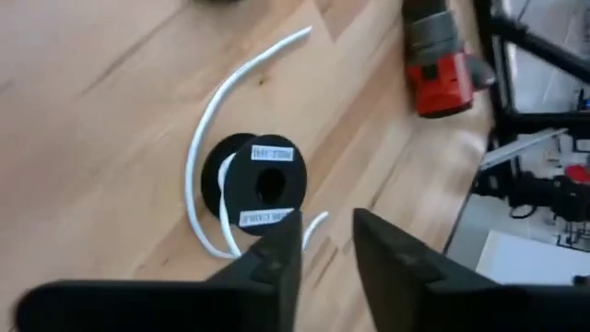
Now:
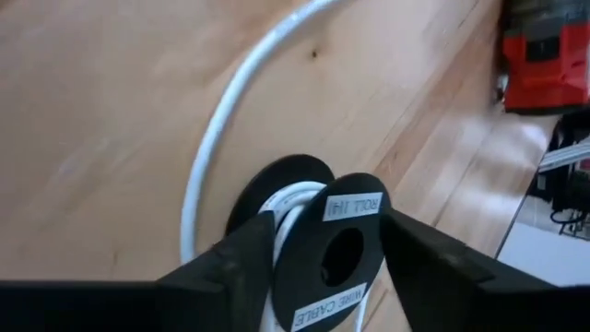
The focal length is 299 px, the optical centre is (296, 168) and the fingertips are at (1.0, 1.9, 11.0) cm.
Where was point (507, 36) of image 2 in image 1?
[409, 64]
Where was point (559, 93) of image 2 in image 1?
[444, 101]
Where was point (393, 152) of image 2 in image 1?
[327, 142]
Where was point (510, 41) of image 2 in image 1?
[411, 67]
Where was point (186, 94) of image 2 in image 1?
[185, 108]
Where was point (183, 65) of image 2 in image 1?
[183, 92]
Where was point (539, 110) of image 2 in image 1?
[437, 113]
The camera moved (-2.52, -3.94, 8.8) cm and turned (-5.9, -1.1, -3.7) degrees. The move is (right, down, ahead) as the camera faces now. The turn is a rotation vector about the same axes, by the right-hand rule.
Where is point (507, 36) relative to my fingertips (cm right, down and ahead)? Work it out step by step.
Same point in image 1: (409, 64)
Lens distortion: small
Without the rotation = (409, 64) rotated by (5.9, 1.1, 3.7) degrees = (428, 35)
Disparity in x = 428 − 507 = -79 px
Pixels from centre = 428 − 296 = 132 px
Depth = (focal length × move right − pixels from centre × move ahead) ÷ disparity = (299 × (-2.52) − 132 × 8.8) ÷ (-79) = (-753.48 − 1161.6) ÷ (-79) = -1915.08 ÷ (-79) = 24.2 cm
Right of the camera ≈ 17.3 cm
Down from the camera ≈ -10.8 cm
Offset = (right, down, depth) − fingertips = (17.3, -10.8, 24.2) − (1.0, 1.9, 11.0) = (16.3, -12.7, 13.2) cm
Would closing now pinch that exact spot? no
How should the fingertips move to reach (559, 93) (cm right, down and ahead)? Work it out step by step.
Same point in image 1: (444, 101)
Lens distortion: small
Without the rotation = (444, 101) rotated by (5.9, 1.1, 3.7) degrees = (461, 77)
Disparity in x = 461 − 559 = -98 px
Pixels from centre = 461 − 296 = 165 px
Depth = (focal length × move right − pixels from centre × move ahead) ÷ disparity = (299 × (-2.52) − 165 × 8.8) ÷ (-98) = (-753.48 − 1452) ÷ (-98) = -2205.48 ÷ (-98) = 22.5 cm
Right of the camera ≈ 20.0 cm
Down from the camera ≈ -5.7 cm
Offset = (right, down, depth) − fingertips = (20.0, -5.7, 22.5) − (1.0, 1.9, 11.0) = (19.0, -7.6, 11.5) cm
Would closing now pinch that exact spot? no
